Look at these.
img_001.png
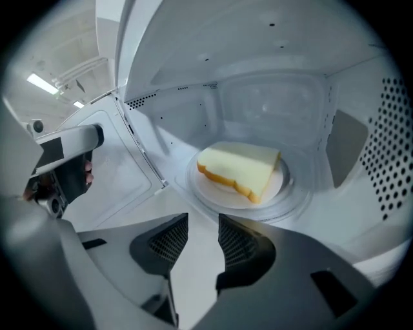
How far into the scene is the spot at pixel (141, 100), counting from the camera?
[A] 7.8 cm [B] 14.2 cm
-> B
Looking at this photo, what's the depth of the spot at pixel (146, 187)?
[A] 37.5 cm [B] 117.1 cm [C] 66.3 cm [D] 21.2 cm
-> D
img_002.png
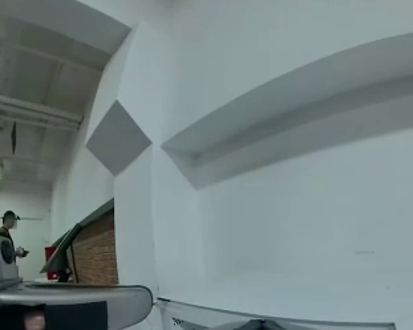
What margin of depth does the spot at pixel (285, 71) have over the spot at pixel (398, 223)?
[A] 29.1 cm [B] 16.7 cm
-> B
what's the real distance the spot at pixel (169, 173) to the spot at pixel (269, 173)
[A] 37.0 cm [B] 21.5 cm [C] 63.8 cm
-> A
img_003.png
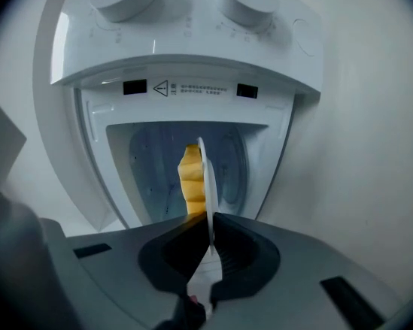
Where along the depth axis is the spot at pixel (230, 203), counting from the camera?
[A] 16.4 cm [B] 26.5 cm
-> B
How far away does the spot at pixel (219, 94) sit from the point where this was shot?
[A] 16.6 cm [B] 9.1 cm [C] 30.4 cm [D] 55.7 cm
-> B
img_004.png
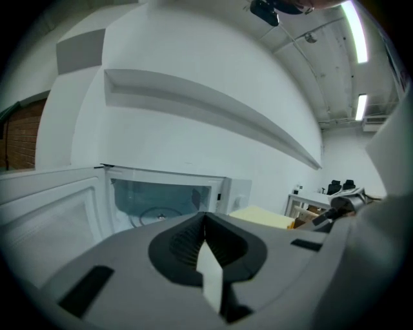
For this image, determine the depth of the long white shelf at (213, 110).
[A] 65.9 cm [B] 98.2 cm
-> A
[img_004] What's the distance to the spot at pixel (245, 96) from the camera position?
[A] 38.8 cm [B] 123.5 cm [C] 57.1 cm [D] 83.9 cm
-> C
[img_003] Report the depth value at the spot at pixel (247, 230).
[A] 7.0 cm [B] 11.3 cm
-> A
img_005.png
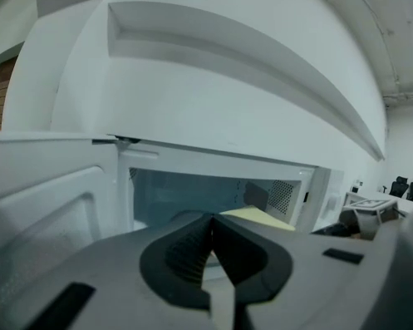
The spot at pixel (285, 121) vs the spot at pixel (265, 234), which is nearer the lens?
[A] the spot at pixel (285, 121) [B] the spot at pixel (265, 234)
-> B
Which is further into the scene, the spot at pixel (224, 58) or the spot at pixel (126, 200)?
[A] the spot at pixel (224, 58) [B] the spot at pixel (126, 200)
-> A
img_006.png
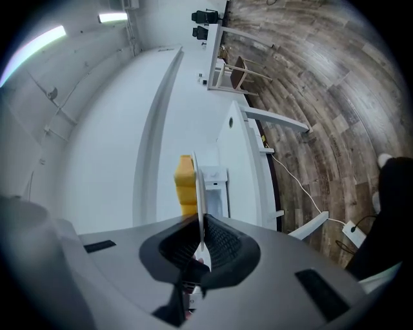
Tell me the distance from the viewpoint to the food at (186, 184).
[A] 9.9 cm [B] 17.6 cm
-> A
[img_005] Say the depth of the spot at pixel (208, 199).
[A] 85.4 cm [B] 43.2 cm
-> B
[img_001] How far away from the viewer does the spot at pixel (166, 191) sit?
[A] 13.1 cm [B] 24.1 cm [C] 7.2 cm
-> B
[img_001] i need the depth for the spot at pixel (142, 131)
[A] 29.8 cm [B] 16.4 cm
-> B
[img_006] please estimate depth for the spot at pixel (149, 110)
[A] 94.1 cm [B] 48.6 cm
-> A
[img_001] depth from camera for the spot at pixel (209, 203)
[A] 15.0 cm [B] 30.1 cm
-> A
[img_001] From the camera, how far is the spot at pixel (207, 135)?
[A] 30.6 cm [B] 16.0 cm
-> A
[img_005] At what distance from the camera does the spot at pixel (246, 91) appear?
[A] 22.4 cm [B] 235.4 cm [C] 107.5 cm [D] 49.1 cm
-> D
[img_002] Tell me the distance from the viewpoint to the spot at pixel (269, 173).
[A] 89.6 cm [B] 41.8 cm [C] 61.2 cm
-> C
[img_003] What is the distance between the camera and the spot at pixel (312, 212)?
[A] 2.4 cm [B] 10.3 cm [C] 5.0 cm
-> B
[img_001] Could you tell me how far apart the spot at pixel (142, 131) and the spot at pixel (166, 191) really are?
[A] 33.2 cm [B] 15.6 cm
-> B
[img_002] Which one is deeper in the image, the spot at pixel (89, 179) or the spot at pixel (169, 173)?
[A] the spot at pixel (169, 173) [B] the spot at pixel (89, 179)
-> B
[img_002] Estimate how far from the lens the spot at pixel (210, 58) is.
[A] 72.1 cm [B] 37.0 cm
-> A
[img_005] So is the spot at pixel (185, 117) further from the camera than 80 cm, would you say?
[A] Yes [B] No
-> B
